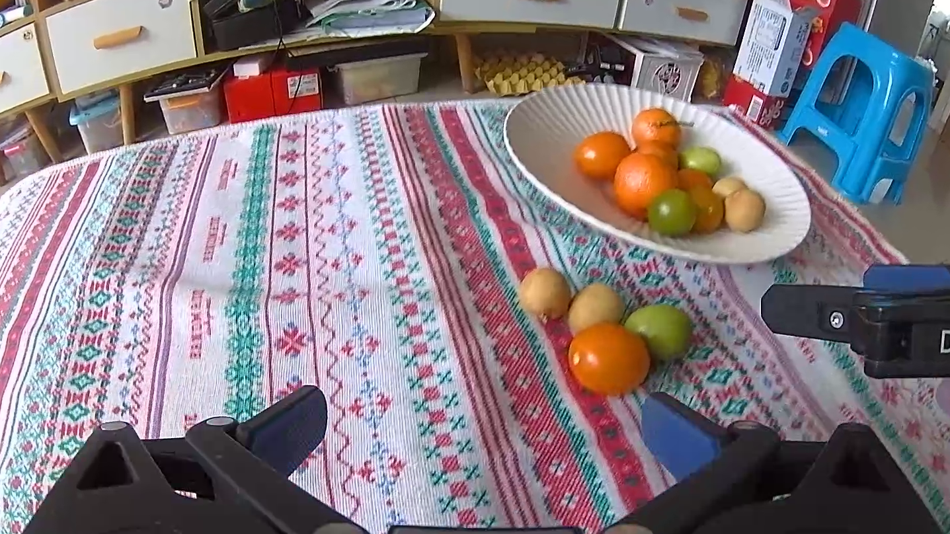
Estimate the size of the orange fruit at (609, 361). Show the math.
Actual span ≈ 3.1 cm
Edges: (609, 323), (609, 395)
Span in the image = 395 - 323 = 72 px
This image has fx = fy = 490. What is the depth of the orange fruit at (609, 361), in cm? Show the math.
Depth = focal length * actual span / span in the image = 490 * 3.1 / 72 = 21.1 cm
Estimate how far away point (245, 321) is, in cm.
21.4
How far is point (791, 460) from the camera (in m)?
0.076
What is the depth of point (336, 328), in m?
0.220
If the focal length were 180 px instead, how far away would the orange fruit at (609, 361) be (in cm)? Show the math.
Depth = focal length * actual span / span in the image = 180 * 3.1 / 72 = 7.8 cm
